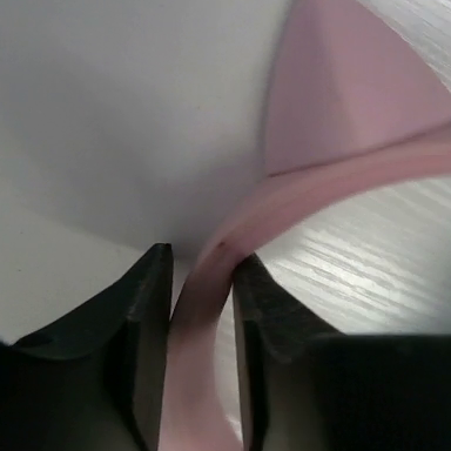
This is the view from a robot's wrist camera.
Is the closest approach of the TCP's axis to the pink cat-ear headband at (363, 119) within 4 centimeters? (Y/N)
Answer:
N.
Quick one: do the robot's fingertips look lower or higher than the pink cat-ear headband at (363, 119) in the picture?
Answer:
In the picture, the robot's fingertips appear lower than the pink cat-ear headband at (363, 119).
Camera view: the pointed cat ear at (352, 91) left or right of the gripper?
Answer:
The answer is right.
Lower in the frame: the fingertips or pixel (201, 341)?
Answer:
In the frame, pixel (201, 341) appears lower than the fingertips.
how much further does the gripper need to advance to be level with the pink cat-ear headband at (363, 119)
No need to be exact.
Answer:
About 1 centimeter along the axis.
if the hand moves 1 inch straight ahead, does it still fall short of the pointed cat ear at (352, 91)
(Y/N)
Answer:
N.
